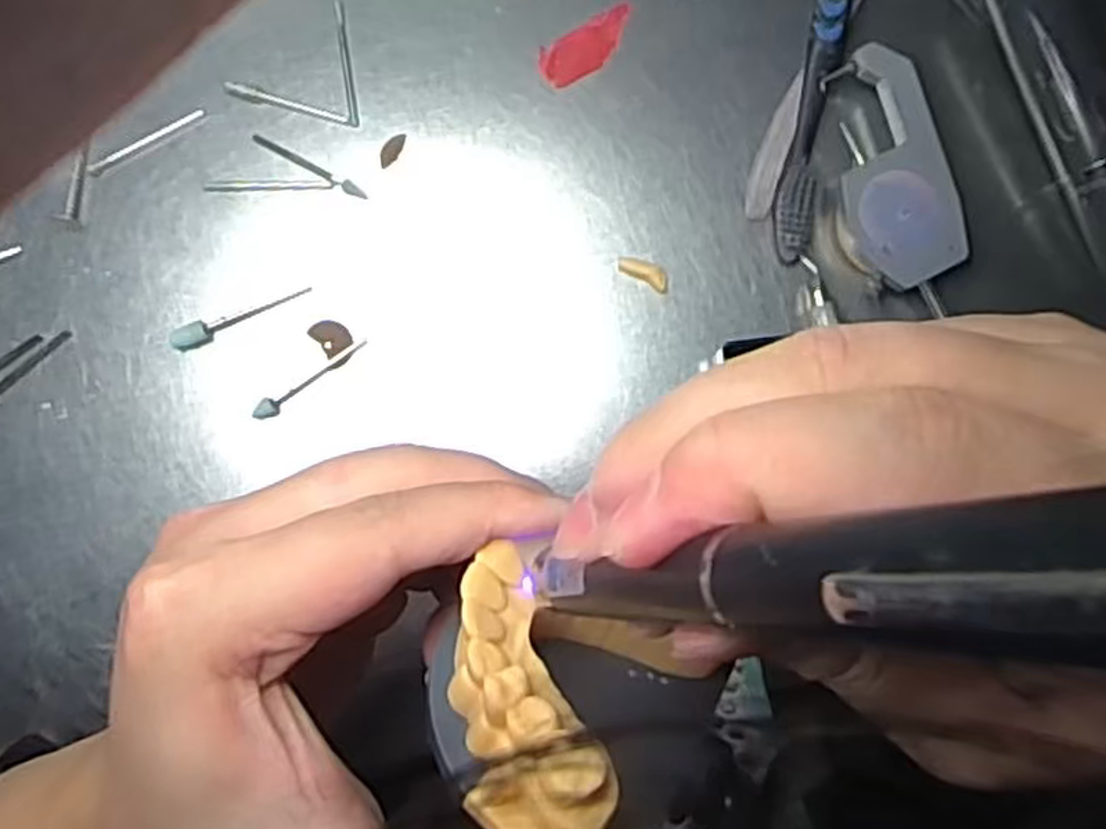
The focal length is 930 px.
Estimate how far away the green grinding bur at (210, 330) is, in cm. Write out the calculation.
Edges: (169, 336), (309, 292)
Real span ≈ 4.9 cm
Span in pixels = √((309 - 169)² + (336 - 292)²) = 147 px
Depth = focal length × real span / span in pixels = 930 × 4.9 / 147 = 31.0 cm
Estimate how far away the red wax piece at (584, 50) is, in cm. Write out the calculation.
Edges: (539, 69), (631, 12)
Real span ≈ 3.7 cm
Span in pixels = √((631 - 539)² + (69 - 12)²) = 108 px
Depth = focal length × real span / span in pixels = 930 × 3.7 / 108 = 31.9 cm
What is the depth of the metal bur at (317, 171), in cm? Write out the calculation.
Edges: (252, 139), (368, 198)
Real span ≈ 4.4 cm
Span in pixels = √((368 - 252)² + (198 - 139)²) = 130 px
Depth = focal length × real span / span in pixels = 930 × 4.4 / 130 = 31.5 cm
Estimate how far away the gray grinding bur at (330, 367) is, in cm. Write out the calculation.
Edges: (251, 413), (367, 343)
Real span ≈ 4.5 cm
Span in pixels = √((367 - 251)² + (413 - 343)²) = 135 px
Depth = focal length × real span / span in pixels = 930 × 4.5 / 135 = 31.0 cm
